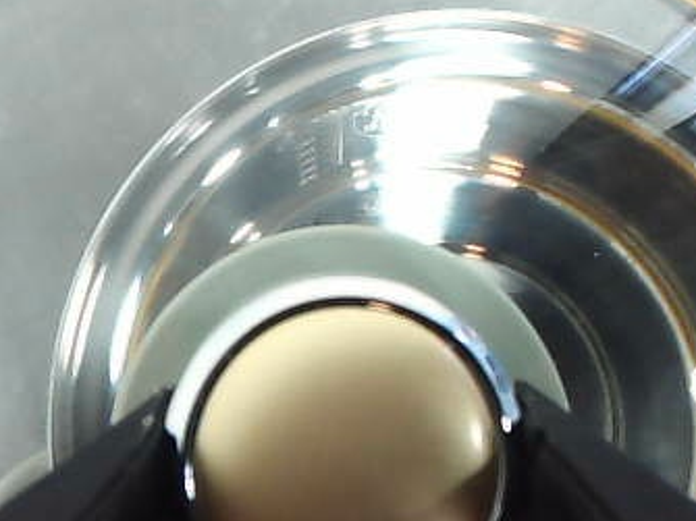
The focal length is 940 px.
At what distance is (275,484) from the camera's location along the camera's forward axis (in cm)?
11.0

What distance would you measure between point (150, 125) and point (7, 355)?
0.405 ft

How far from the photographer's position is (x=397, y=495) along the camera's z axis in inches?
4.32

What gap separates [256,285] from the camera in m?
0.12

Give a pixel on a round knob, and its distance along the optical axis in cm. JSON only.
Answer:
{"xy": [345, 468], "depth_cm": 11.0}

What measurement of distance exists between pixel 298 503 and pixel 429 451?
0.02 meters

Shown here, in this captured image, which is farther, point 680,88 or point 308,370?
point 680,88

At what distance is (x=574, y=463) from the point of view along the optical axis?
104 millimetres

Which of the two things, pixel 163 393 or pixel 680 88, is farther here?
pixel 680 88

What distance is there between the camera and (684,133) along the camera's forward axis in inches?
6.79

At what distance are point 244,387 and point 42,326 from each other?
0.34 meters

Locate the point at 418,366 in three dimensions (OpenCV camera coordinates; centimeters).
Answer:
(0.8, 1.3, 11.2)

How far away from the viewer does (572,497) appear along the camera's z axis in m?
0.10

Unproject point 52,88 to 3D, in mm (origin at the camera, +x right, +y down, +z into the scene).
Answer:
(-141, -83, 450)

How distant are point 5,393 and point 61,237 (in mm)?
73

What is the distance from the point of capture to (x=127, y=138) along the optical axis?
44.3 centimetres

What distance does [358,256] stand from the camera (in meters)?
0.12
